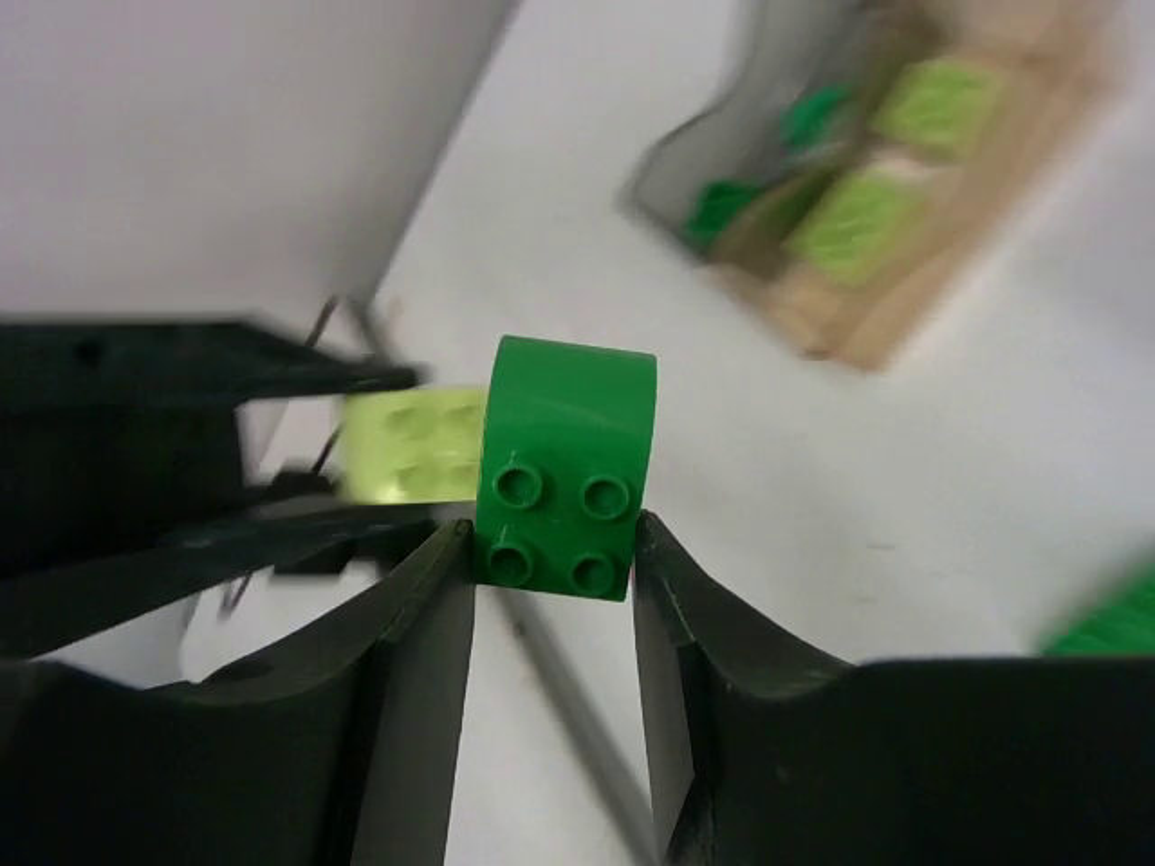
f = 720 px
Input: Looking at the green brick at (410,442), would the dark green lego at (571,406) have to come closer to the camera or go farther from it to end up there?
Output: Farther.
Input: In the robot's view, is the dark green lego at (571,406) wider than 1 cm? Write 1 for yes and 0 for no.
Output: 1
